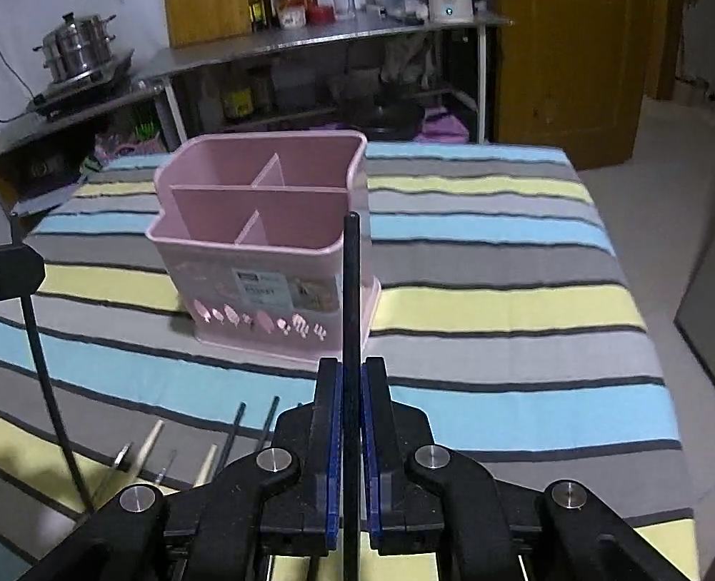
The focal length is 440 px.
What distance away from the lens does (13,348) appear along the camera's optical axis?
0.357 meters

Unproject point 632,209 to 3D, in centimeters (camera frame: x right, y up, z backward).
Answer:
(117.3, 32.5, -158.6)

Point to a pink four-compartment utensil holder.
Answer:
(270, 240)

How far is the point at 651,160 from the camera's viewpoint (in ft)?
6.116

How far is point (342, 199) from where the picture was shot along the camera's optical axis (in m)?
0.277

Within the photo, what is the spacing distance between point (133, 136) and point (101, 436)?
1203 millimetres

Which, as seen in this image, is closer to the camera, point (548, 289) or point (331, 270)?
point (331, 270)

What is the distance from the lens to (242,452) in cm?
27.8

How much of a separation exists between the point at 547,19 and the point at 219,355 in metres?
1.632

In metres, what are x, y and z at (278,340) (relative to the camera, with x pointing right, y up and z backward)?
(-0.060, -0.038, -0.331)

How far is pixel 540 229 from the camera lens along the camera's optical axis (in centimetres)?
40.6

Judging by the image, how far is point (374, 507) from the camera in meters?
0.074

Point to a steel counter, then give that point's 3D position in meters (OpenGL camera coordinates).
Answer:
(321, 34), at (-0.108, 0.779, -1.178)

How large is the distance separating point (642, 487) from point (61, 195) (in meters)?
1.643

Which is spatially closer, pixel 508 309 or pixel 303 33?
pixel 508 309

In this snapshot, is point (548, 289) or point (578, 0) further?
point (578, 0)

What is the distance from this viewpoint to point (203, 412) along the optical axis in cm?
30.1

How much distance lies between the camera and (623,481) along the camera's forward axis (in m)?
0.221

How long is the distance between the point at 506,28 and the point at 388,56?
462 millimetres
